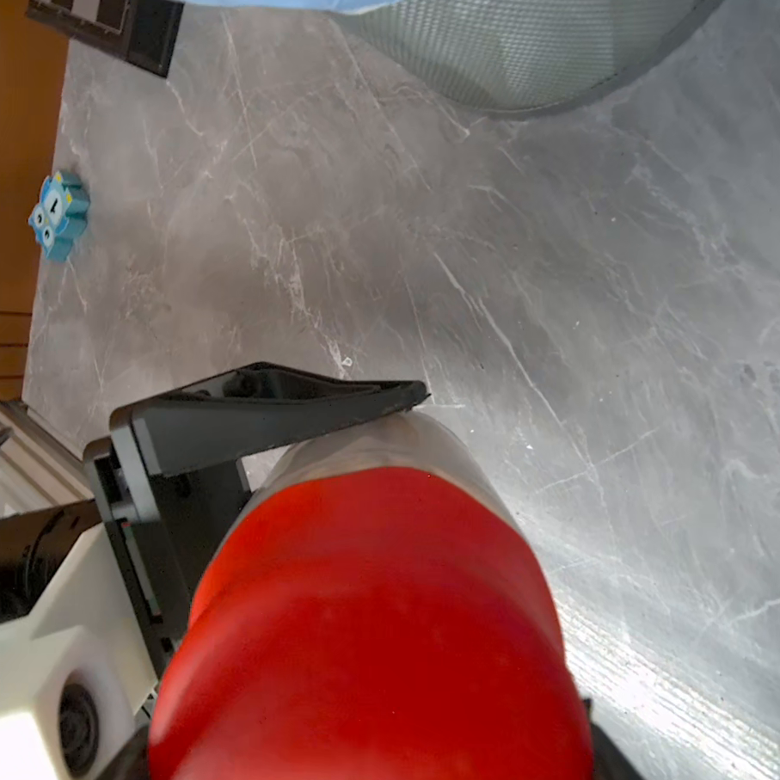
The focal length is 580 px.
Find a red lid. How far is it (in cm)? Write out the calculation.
Position in the image: (371, 748)
Opposite edges: (156, 711), (583, 711)
Size in the image = 583 − 156 = 427 px
Real size ≈ 5.9 cm
Distance from the camera = focal length × real size / size in the image = 580 × 5.9 / 427 = 8.0 cm
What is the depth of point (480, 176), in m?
0.341
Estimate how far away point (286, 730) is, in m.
0.076
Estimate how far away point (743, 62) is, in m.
0.269
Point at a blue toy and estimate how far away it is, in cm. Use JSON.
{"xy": [62, 204], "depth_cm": 54.3}
